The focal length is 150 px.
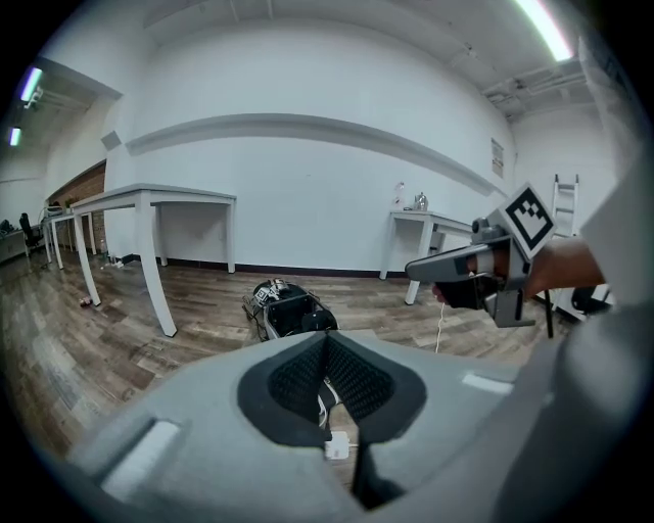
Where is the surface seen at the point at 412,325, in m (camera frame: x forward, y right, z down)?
(0.931, 0.586, 0.459)

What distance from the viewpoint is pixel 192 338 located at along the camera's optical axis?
61.0 centimetres

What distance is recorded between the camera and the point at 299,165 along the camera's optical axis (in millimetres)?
1284

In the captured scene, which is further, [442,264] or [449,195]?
[449,195]

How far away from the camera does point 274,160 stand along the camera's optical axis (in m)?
1.24

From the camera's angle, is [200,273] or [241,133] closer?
[241,133]

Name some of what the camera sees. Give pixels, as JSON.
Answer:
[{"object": "strip", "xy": [336, 446]}]

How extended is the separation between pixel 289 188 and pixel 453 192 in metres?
1.95

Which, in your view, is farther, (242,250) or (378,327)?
(242,250)

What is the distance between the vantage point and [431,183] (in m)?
1.47

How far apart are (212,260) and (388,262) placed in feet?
6.35

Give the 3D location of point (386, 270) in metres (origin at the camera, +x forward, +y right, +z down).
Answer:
(1.677, 0.679, 0.133)

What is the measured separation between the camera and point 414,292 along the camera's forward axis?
1.17m

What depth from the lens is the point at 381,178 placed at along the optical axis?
55.08 inches

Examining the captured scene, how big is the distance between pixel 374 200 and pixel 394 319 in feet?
3.65

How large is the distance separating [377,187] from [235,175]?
138.1 cm

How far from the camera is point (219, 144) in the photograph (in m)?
1.11

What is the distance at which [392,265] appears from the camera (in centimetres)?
170.1
